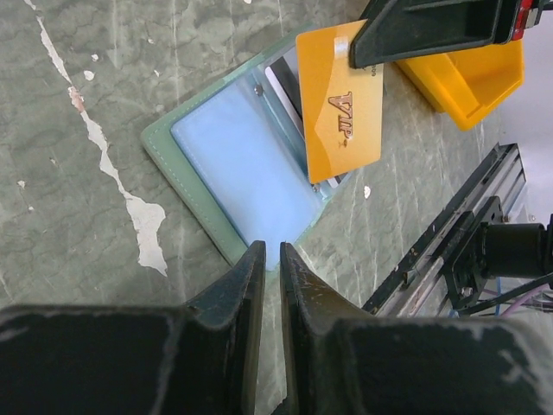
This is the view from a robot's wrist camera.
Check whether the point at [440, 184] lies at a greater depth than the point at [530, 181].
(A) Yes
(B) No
B
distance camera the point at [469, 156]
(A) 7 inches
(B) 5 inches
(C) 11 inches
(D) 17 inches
D
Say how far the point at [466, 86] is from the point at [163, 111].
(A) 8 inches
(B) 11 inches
B
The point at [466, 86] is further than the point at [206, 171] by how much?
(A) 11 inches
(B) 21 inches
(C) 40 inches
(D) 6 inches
D
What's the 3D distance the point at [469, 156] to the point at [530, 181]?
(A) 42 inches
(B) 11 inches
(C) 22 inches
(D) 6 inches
B
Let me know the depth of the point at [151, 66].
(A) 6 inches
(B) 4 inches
A
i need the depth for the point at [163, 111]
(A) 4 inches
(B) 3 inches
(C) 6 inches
C
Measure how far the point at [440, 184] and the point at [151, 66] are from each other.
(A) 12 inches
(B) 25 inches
A
